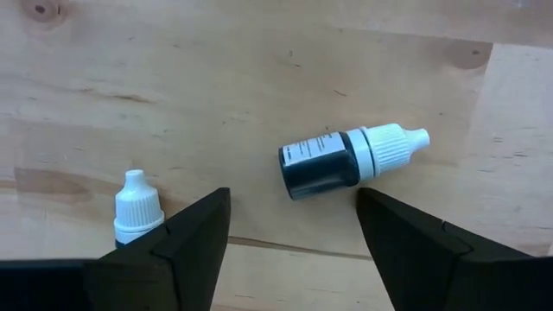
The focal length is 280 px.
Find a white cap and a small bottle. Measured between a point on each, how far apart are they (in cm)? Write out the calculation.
White cap: pixel (139, 212), depth: about 9.9 cm
Small bottle: pixel (339, 159), depth: about 8.7 cm
Offset across the image: about 7.0 cm
Depth offset = 9.9 - 8.7 = 1.2 cm
Total distance = sqrt(offset across the image^2 + depth offset^2) = sqrt(7.0^2 + 1.2^2) = 7.1 cm
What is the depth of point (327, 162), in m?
0.088
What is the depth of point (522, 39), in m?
0.087
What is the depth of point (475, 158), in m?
0.096
